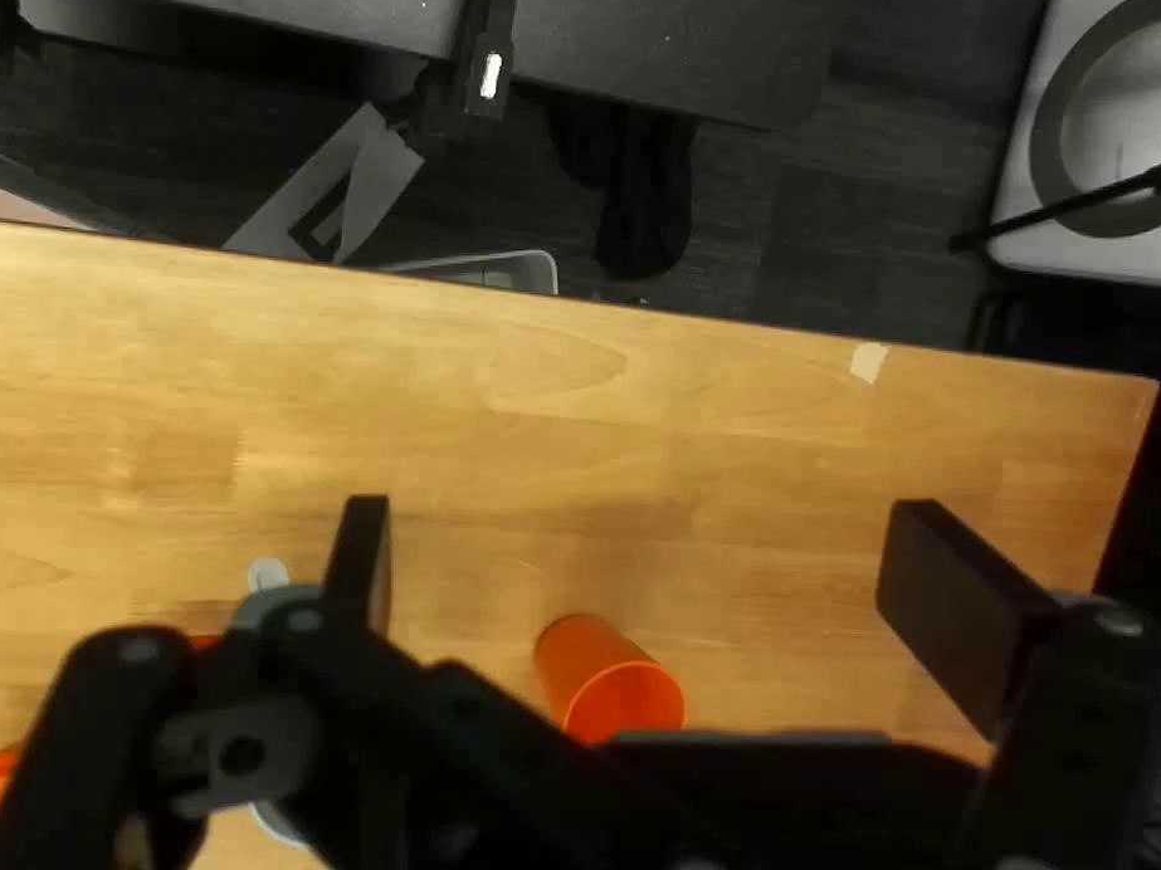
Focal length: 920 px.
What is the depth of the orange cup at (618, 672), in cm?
54.9
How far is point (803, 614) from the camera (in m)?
0.650
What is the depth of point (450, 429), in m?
0.549
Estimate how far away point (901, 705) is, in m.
0.695
